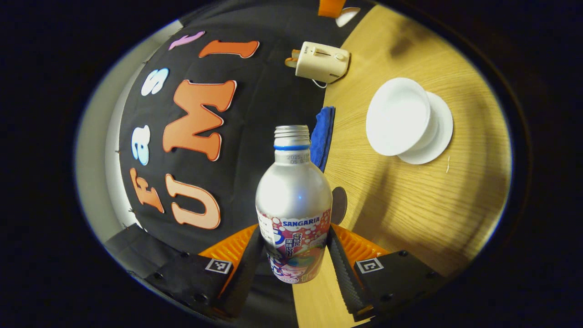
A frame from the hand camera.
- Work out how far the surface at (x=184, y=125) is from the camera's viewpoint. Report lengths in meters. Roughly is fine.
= 0.47
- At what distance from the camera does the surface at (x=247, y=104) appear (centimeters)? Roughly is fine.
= 50
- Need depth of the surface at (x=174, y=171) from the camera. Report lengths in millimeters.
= 505
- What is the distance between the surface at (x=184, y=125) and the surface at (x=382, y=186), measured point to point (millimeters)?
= 684
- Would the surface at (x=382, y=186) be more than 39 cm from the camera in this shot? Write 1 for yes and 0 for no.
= 0
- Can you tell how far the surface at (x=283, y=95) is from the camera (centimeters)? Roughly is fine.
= 53
